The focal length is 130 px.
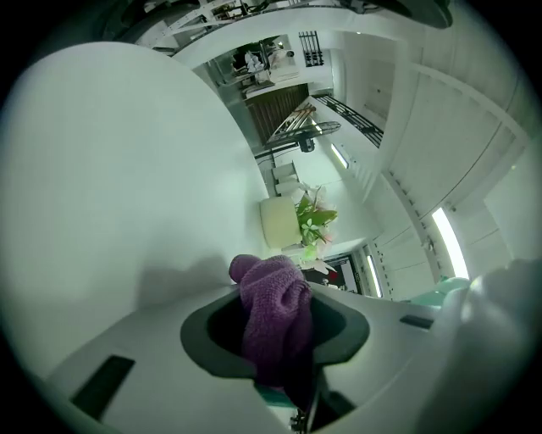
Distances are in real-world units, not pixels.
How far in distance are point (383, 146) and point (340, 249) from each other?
286.9 cm

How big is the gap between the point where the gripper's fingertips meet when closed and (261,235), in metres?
0.141

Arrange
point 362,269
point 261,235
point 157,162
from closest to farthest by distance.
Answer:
point 157,162 < point 261,235 < point 362,269

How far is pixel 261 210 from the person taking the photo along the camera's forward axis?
0.275 metres

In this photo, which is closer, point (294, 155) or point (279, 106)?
point (279, 106)

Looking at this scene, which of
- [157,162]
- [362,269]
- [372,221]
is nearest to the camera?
[157,162]

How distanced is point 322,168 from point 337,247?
2.509 m

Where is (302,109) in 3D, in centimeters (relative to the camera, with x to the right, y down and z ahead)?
(113.2, -412.9, 394.3)

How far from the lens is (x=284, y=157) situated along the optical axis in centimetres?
449.1

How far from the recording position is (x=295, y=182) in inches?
137.01

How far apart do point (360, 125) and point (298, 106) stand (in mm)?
2493

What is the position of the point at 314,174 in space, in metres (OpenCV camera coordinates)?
(1.328, -1.413, 3.859)

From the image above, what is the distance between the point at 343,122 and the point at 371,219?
9.955ft

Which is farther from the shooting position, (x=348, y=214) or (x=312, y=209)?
(x=348, y=214)

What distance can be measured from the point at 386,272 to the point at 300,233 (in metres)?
4.066

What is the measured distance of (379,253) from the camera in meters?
2.914

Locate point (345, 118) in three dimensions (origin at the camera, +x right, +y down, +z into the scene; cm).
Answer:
(256.7, -357.2, 351.7)

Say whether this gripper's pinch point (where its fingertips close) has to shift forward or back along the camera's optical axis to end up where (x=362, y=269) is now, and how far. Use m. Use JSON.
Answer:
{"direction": "forward", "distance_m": 3.626}

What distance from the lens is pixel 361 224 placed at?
290.4 cm

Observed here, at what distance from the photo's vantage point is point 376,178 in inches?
87.70

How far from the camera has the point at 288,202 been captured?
26.9 centimetres

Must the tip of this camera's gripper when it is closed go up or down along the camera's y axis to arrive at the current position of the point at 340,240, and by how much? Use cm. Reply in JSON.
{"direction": "down", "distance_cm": 48.4}

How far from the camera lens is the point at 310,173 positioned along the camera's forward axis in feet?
12.819

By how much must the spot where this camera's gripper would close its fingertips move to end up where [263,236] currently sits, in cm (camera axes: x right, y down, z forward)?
(-2.7, -1.5, 15.1)

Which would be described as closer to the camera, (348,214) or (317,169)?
(348,214)

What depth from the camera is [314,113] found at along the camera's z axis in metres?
4.223

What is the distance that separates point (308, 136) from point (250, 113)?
2375 mm
